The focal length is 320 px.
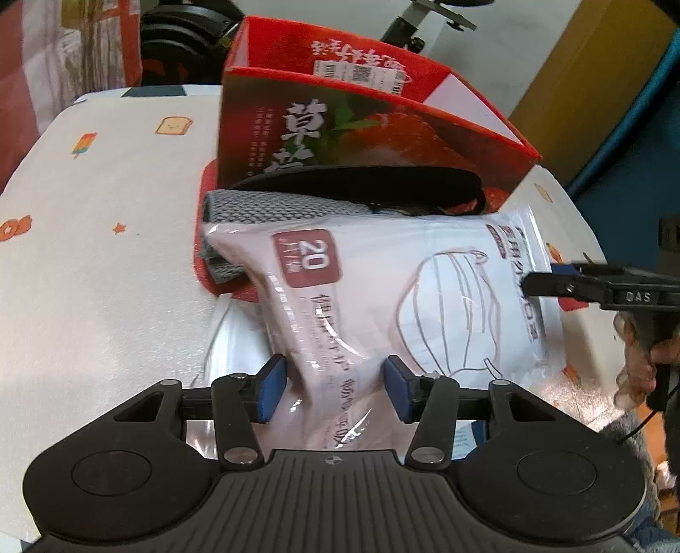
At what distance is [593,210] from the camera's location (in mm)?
531

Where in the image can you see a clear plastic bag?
(230,340)

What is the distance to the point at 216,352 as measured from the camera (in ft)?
0.61

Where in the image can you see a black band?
(361, 181)

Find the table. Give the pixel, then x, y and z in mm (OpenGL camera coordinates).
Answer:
(106, 255), at (-178, 23, -199)

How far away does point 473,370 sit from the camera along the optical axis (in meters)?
0.16

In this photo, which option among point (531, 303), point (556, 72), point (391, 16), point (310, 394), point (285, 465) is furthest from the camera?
point (391, 16)

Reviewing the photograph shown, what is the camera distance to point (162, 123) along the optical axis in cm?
30.2

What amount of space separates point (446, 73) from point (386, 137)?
0.902 ft

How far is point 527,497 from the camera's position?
39 mm

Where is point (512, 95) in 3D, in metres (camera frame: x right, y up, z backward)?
(0.441, 0.471, -0.594)

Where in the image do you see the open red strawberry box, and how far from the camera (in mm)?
(340, 128), 212 mm

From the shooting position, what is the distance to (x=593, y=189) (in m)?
0.54

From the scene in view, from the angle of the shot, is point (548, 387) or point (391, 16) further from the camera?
point (391, 16)

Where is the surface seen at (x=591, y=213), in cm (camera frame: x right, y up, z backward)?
(58.7, 16.4, -53.7)

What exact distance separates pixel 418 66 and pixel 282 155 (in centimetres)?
29.5

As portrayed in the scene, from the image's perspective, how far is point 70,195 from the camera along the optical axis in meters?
0.21

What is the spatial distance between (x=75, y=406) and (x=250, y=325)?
0.442 feet

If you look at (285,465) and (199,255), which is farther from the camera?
(199,255)

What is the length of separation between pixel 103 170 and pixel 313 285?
0.27 metres

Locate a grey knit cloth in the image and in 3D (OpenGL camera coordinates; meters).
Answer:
(272, 209), at (-0.039, 0.048, -0.193)

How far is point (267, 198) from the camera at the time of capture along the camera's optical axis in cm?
19.4
